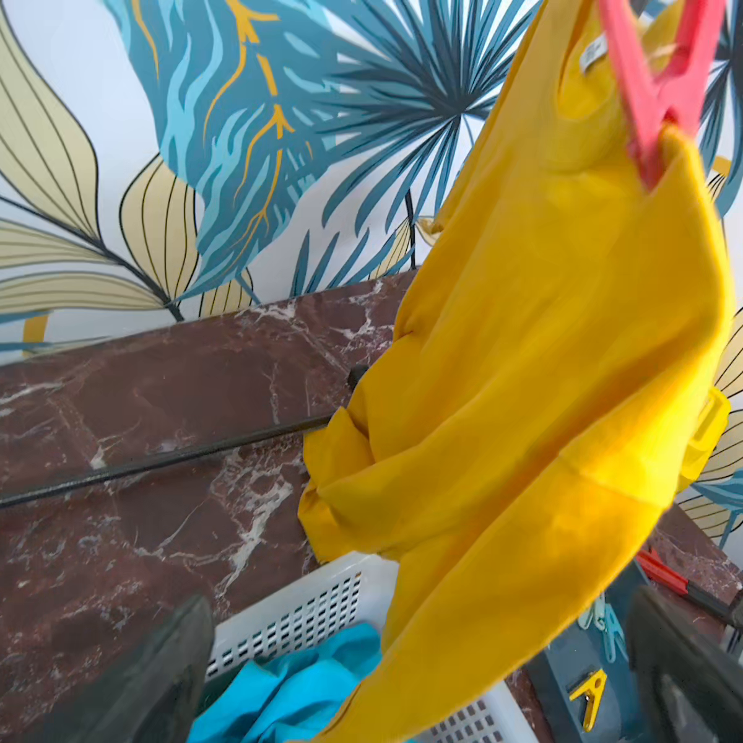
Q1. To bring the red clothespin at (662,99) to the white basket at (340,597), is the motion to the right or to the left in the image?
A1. Left

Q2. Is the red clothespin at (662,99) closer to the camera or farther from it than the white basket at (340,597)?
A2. Closer

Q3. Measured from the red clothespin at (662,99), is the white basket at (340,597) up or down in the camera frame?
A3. Down

